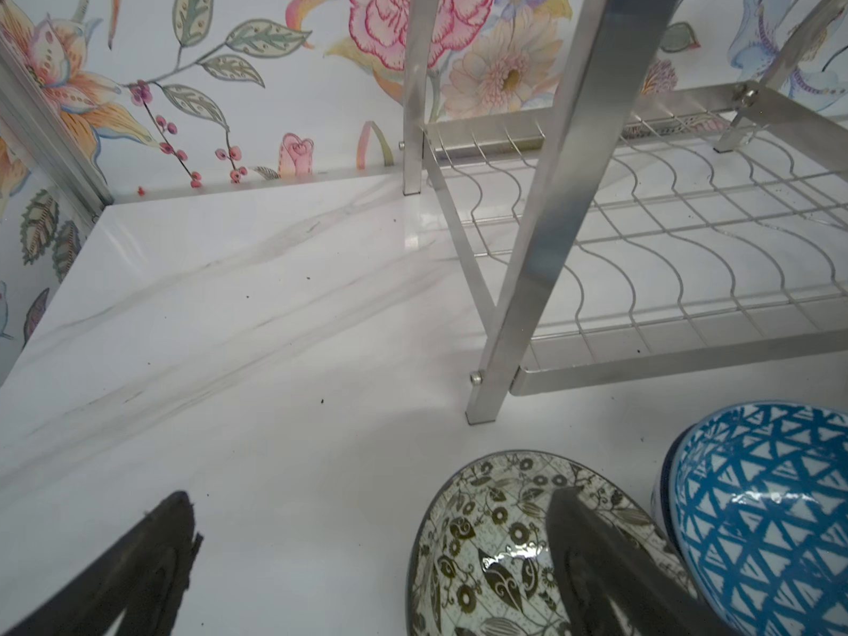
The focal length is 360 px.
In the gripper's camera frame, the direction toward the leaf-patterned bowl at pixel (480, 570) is down.
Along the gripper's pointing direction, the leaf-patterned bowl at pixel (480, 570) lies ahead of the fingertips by 0.055 m.
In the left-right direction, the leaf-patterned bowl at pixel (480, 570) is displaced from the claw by 0.062 m right.
